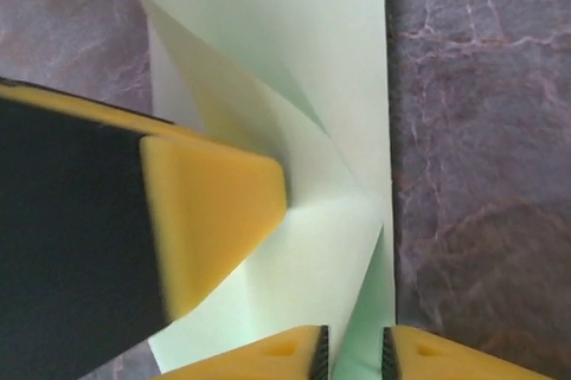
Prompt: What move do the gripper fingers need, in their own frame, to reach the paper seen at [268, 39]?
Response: Left: 22 millimeters, up: 52 millimeters, forward: 48 millimeters.

